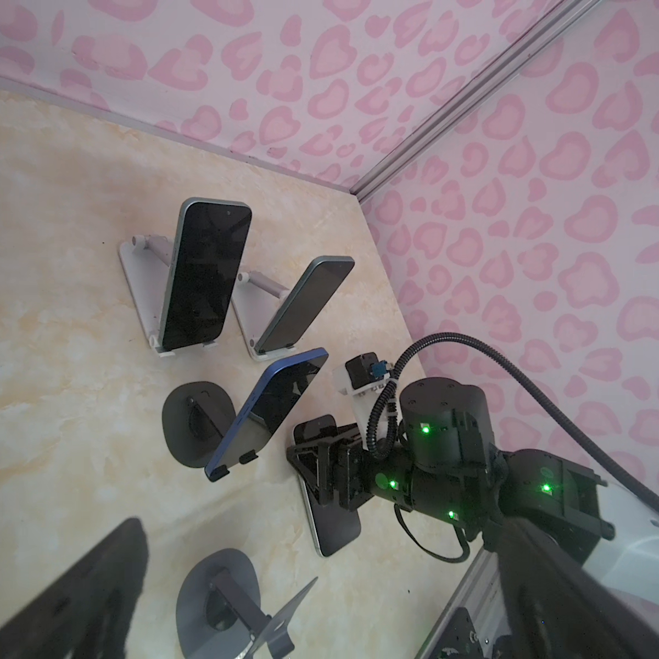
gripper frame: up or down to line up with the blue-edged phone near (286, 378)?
down
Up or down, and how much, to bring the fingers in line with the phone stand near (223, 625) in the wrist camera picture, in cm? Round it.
down by 28
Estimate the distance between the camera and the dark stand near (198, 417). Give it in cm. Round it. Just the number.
38
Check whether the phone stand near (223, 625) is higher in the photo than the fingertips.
no
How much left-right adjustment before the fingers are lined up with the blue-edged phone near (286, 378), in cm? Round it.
left by 3
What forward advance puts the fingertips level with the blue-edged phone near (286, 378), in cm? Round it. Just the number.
18
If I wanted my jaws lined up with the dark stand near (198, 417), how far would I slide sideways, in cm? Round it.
left by 13
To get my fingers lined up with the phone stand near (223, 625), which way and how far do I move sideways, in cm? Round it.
left by 9
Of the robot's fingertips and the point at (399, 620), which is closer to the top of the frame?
the robot's fingertips
